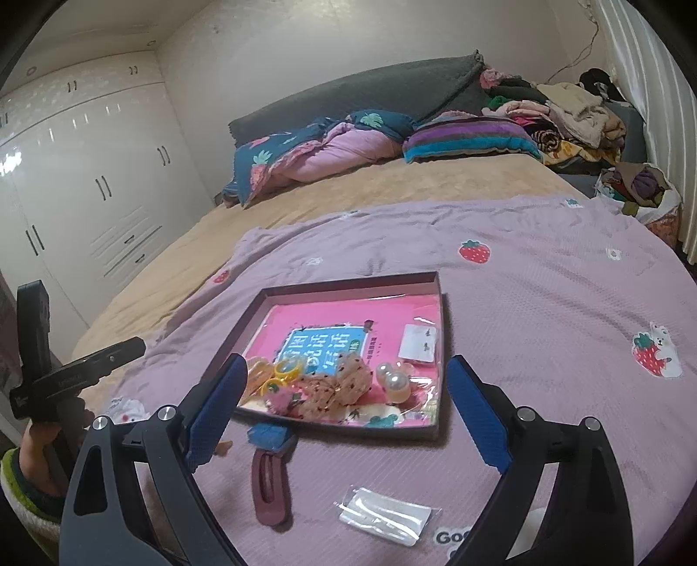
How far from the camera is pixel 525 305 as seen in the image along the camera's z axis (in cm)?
29.7

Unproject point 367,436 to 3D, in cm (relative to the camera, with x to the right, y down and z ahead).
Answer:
(2.0, 14.5, 22.8)

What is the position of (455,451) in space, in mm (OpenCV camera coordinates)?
(100, 151, 196)

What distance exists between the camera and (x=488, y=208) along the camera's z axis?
0.54 metres

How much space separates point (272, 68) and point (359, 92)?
34.83 inches

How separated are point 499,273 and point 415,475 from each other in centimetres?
30.9

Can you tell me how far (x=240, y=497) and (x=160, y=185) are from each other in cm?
277.3

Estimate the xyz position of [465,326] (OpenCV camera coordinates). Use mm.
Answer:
(150, 51, 312)

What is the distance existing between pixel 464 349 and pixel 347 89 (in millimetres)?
2075

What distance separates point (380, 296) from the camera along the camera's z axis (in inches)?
16.01

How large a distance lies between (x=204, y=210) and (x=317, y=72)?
72.88 inches

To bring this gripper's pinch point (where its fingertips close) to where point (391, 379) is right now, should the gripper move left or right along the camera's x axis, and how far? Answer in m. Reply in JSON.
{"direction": "right", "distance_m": 0.043}

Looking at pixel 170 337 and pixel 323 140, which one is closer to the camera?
pixel 170 337

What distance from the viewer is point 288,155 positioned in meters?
1.18

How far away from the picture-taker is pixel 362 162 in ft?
4.05

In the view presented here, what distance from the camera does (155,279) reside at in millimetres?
910

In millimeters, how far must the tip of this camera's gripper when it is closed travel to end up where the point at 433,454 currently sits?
160

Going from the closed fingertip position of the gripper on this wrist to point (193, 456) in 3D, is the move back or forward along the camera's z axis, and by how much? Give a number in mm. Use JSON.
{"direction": "back", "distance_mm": 67}

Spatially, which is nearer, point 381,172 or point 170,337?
point 170,337

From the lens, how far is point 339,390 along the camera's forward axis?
25.4cm

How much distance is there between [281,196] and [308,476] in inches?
49.53

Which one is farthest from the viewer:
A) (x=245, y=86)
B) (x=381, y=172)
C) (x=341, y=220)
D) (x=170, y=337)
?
(x=245, y=86)

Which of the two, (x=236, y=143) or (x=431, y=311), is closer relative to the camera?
(x=431, y=311)

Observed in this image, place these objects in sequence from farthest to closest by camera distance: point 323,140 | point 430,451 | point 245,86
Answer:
point 245,86 → point 323,140 → point 430,451

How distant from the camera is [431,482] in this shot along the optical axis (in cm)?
18.0

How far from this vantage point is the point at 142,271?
3.658ft

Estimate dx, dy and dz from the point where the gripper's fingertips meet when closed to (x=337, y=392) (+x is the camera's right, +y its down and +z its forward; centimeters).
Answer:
(-1.0, 7.0, 12.4)
